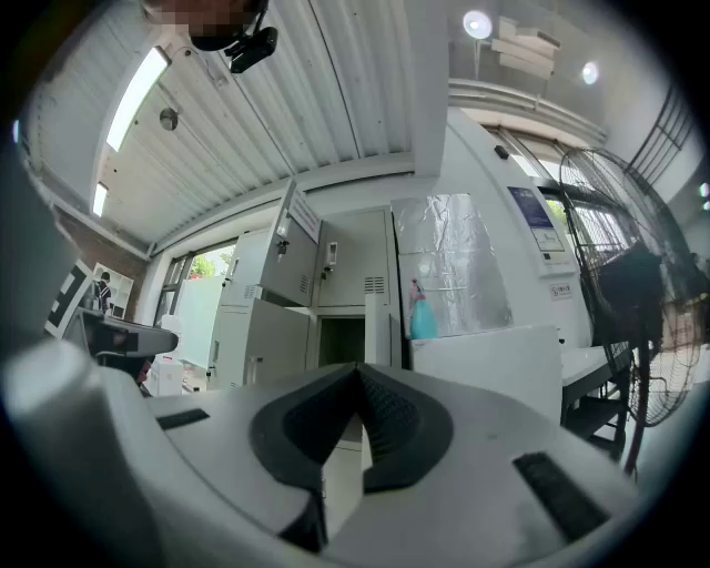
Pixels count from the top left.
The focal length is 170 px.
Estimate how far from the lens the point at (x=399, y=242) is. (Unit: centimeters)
Estimated at 71.5 cm.
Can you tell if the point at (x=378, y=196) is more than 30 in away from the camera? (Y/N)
Y.
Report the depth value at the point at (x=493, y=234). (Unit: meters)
Somewhere near 0.995 m.
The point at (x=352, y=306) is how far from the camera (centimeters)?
The point at (x=352, y=306) sits about 58.1 cm away.
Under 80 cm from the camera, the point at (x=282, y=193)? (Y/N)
N.
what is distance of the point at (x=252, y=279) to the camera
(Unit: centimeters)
Close to 74.9 cm.
